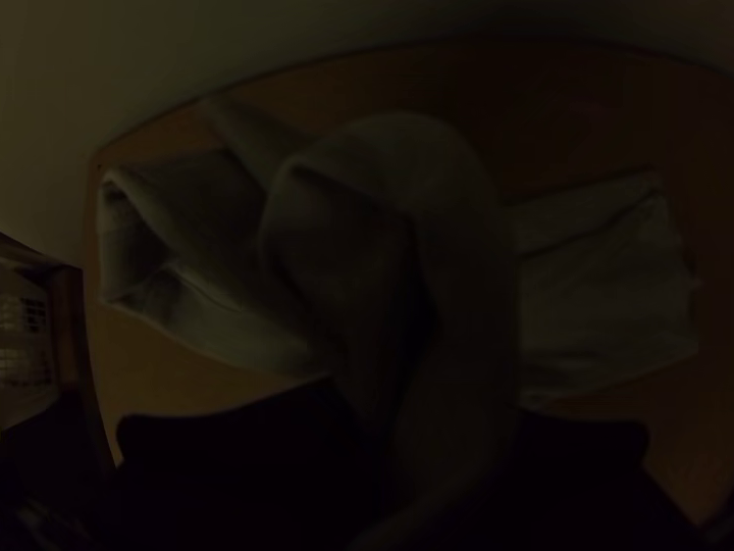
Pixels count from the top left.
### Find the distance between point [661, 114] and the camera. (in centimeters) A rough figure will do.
31 cm, roughly.

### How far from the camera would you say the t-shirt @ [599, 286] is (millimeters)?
Around 209 mm.

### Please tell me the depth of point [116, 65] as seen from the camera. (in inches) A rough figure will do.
Point [116, 65] sits about 10 in away.

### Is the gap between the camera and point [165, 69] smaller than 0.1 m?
no

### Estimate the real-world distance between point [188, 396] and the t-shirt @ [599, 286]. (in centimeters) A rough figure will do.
They're about 36 cm apart.

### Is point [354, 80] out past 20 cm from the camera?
yes

